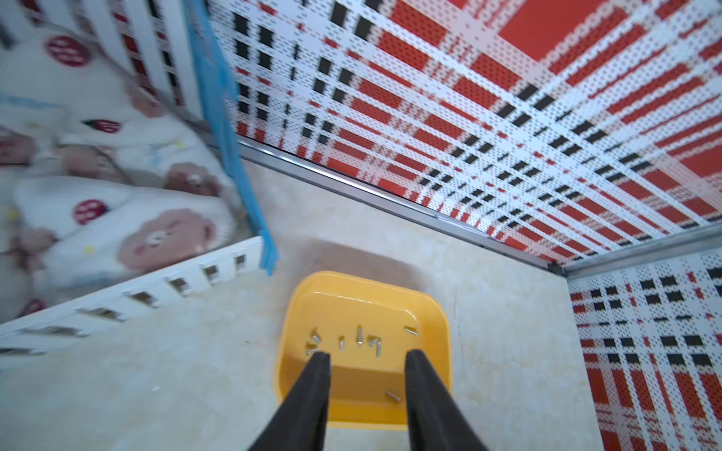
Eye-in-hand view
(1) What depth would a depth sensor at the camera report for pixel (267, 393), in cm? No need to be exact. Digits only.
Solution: 32
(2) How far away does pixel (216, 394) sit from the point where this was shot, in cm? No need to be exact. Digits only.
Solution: 31
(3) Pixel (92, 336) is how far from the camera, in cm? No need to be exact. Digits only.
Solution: 28
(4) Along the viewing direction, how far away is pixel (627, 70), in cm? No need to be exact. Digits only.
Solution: 30
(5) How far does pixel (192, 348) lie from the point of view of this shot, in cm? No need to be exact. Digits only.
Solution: 31
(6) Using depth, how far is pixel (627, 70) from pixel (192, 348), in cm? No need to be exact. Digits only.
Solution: 62
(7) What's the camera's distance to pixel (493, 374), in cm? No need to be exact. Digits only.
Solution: 47
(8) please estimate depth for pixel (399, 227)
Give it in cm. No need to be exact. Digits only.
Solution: 51
